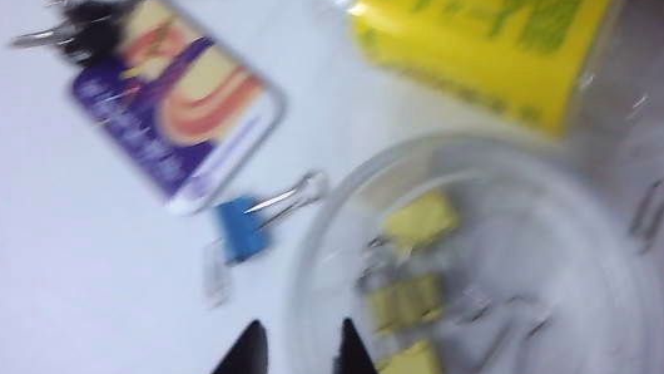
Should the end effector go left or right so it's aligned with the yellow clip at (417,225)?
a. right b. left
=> a.
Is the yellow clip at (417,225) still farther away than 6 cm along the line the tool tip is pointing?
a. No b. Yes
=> b.
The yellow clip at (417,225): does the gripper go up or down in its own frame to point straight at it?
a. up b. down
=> b.
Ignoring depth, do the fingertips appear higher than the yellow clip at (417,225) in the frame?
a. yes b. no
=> b.
